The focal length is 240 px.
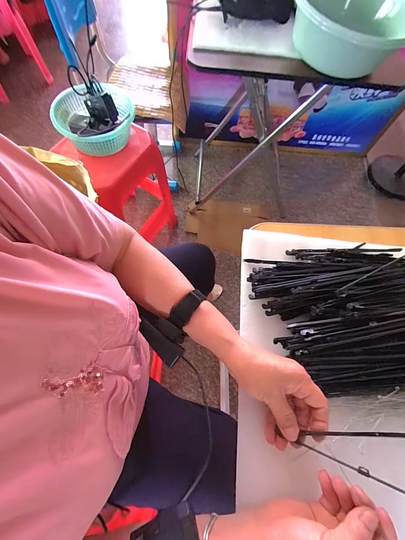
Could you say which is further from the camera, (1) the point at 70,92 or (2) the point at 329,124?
(2) the point at 329,124

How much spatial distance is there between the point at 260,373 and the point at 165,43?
2120mm

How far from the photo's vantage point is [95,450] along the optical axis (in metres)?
0.20

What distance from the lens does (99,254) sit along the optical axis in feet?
0.92

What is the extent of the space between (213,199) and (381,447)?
1220 millimetres

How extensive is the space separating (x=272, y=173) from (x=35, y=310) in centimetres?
149.3

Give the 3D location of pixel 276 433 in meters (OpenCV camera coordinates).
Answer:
(0.089, 0.200, 0.283)

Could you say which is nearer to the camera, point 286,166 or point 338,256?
point 338,256

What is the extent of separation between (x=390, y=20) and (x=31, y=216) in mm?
927

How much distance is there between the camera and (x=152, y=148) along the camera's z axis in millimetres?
811

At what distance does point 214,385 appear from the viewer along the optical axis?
95.3 centimetres

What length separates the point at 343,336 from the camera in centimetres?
31.8

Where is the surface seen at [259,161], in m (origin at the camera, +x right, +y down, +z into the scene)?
(0.314, -0.604, 1.429)

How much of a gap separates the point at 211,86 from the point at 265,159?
1.497 ft

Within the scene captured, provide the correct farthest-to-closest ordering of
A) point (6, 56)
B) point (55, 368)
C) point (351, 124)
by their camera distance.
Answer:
point (6, 56) → point (351, 124) → point (55, 368)

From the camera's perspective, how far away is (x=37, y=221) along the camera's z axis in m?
0.19

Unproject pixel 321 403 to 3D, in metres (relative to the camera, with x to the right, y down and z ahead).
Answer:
(0.132, 0.150, 0.266)

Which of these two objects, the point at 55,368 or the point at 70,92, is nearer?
the point at 55,368

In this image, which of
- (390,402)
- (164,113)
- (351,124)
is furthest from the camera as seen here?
(351,124)

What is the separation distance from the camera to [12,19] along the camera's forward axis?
4.872 feet

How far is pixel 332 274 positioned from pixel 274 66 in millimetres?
645

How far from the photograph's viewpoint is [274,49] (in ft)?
2.25

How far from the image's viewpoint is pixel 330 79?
0.72m
